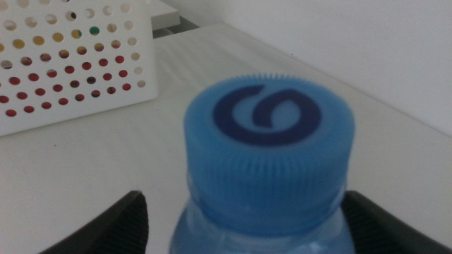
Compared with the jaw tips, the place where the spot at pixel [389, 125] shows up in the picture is higher.
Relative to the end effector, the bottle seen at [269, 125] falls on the right.
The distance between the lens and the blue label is 30.3 centimeters.
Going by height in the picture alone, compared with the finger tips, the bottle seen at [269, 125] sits higher.
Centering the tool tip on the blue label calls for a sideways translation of 4.4 centimeters right.
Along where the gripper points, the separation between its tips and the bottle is 20.0 centimeters.
